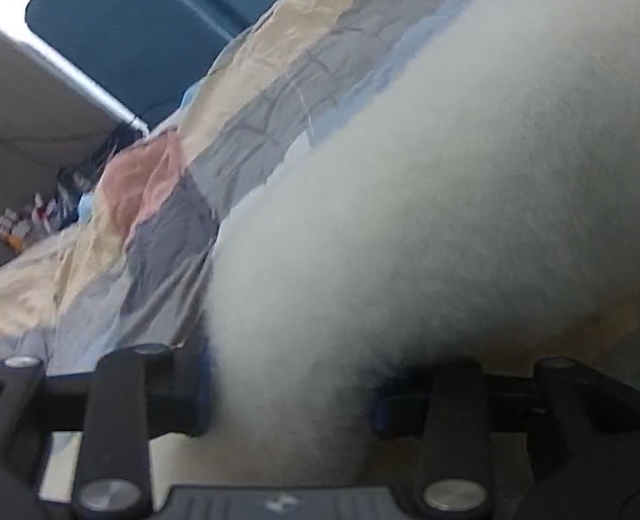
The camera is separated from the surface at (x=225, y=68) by 0.837 meters.
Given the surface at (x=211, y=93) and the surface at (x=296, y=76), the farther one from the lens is the surface at (x=211, y=93).
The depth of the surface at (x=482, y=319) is 0.093 meters.
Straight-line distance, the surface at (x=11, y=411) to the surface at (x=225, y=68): 0.830 meters.
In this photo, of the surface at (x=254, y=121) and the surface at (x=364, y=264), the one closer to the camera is the surface at (x=364, y=264).
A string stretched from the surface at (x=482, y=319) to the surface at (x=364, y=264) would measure 0.021 meters.
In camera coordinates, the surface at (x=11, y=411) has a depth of 0.072 meters.
